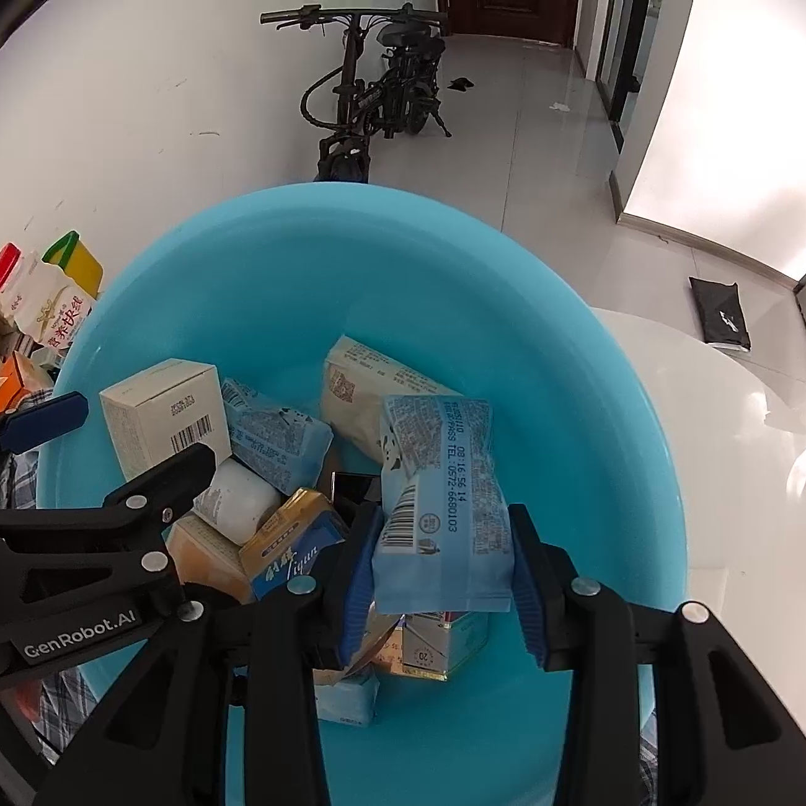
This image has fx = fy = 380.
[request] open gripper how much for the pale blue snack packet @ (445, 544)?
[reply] I'd say 0.037 m.
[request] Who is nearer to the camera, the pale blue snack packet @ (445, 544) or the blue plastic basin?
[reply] It's the pale blue snack packet.
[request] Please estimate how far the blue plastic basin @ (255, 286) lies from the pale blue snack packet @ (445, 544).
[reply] I'd say 0.136 m.
